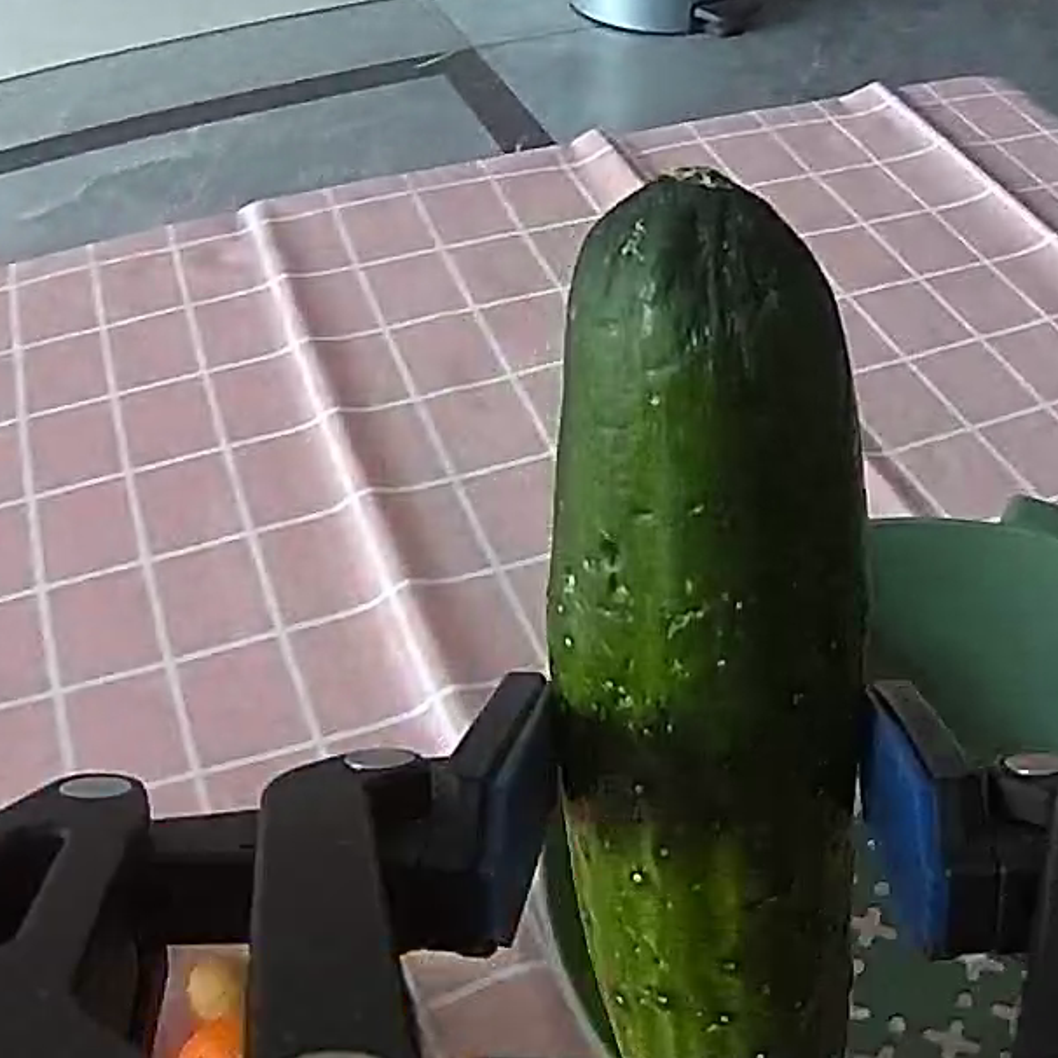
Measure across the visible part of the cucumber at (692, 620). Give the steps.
Actual size ≈ 3.3 cm
Edge pixels: (547, 620), (868, 620)
Size in the image = 868 − 547 = 321 px
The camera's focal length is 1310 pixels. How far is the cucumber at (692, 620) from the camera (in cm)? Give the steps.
Depth = focal length × actual size ÷ size in the image = 1310 × 3.3 ÷ 321 = 13.5 cm
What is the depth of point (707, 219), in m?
0.129
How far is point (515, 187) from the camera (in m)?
0.603
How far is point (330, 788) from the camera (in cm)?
9.7
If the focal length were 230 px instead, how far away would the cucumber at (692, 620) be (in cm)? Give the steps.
Depth = focal length × actual size ÷ size in the image = 230 × 3.3 ÷ 321 = 2.4 cm
